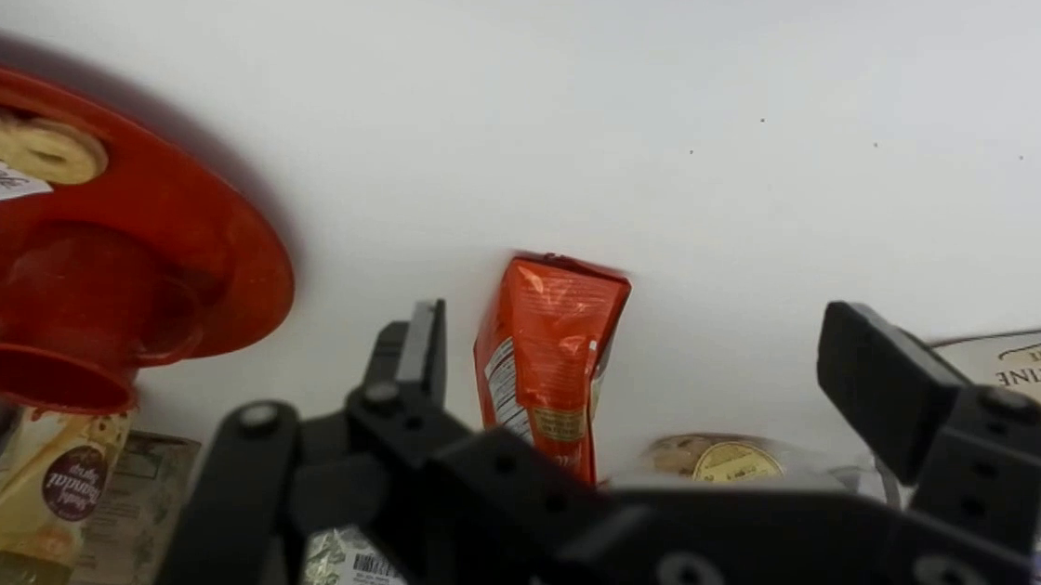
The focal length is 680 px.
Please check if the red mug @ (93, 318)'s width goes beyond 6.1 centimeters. Yes.
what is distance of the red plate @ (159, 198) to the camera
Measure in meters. 0.357 meters from the camera.
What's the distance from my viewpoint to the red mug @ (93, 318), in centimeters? Looks like 35.5 centimeters.
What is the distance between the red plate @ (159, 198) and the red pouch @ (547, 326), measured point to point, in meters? Straight line: 0.215 meters.
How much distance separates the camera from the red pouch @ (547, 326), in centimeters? Somewhere near 36.2 centimeters.
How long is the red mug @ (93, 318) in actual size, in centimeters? Around 11.5 centimeters long.
